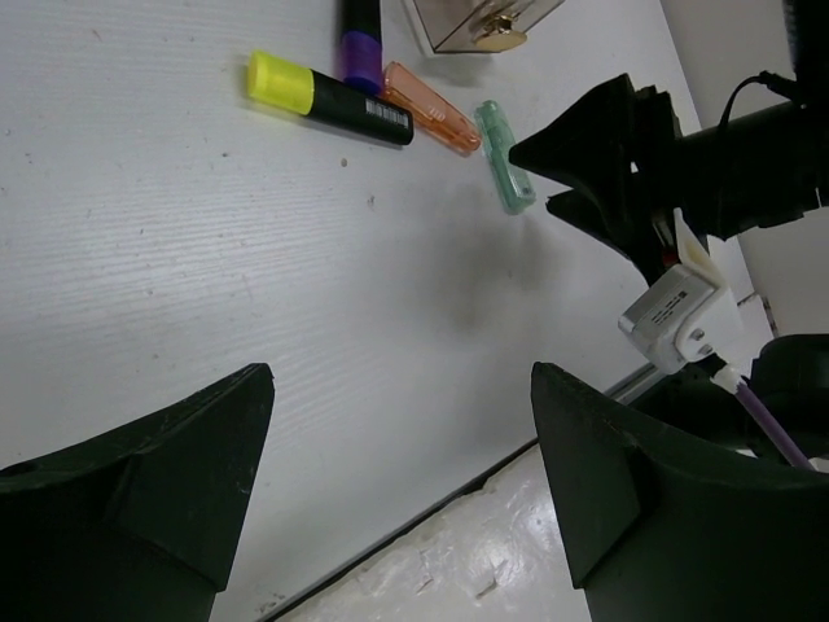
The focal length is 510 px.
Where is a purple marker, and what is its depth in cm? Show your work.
Position in the image: (360, 44)
Opposite edges: (341, 47), (381, 47)
Size in the image = 381 - 341 = 40 px
True size ≈ 2.6 cm
Distance = focal length · true size / size in the image = 510 · 2.6 / 40 = 33.1 cm
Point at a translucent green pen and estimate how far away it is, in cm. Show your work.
Position in the image: (513, 184)
Opposite edges: (485, 101), (523, 211)
Size in the image = √((523 - 485)² + (211 - 101)²) = 116 px
True size ≈ 8.6 cm
Distance = focal length · true size / size in the image = 510 · 8.6 / 116 = 37.8 cm
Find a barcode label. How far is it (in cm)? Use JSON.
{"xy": [376, 109], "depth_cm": 30.6}
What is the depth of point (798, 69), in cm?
22.0
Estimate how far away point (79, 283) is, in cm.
20.8
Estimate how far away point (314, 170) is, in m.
0.287
